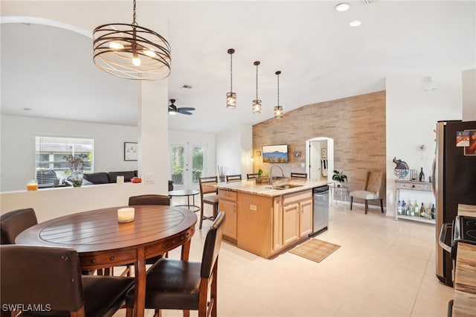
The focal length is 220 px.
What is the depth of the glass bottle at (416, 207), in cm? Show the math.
Opposite edges: (416, 200), (416, 216)
True size ~ 34.6 cm
Apparent size = 216 - 200 = 16 px
Distance = focal length * true size / apparent size = 220 * 34.6 / 16 = 475.8 cm
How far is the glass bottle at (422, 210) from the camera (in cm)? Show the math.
Opposite edges: (422, 202), (423, 217)
True size ~ 31.4 cm
Apparent size = sqrt((423 - 422)**2 + (217 - 202)**2) = 15 px
Distance = focal length * true size / apparent size = 220 * 31.4 / 15 = 460.5 cm
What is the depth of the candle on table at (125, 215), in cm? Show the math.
Opposite edges: (117, 215), (134, 215)
True size ~ 13.0 cm
Apparent size = 134 - 117 = 17 px
Distance = focal length * true size / apparent size = 220 * 13.0 / 17 = 168.2 cm
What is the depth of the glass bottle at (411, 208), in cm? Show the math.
Opposite edges: (410, 200), (410, 216)
True size ~ 32.8 cm
Apparent size = 216 - 200 = 16 px
Distance = focal length * true size / apparent size = 220 * 32.8 / 16 = 451.0 cm
